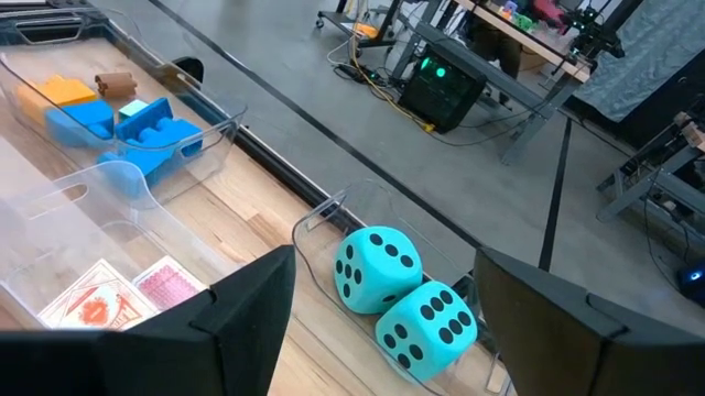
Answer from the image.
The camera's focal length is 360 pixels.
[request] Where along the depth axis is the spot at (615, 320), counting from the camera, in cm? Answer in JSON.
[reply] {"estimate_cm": 6.2}
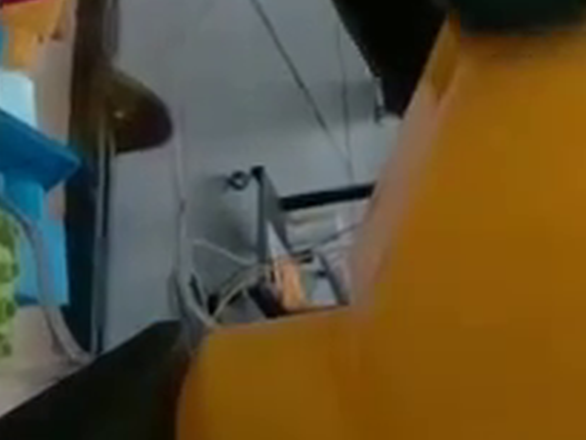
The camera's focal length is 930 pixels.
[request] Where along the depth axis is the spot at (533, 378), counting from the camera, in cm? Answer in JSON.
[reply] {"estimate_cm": 8.4}
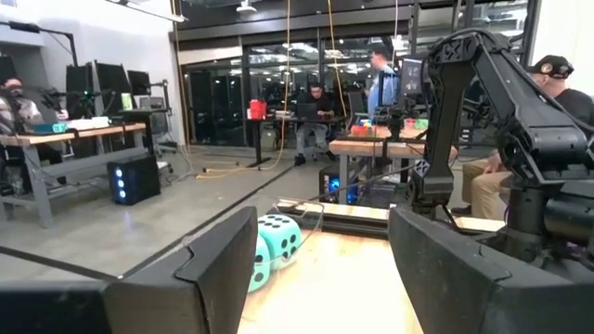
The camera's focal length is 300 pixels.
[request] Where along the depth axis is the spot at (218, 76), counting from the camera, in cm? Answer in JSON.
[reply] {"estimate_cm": 540.0}
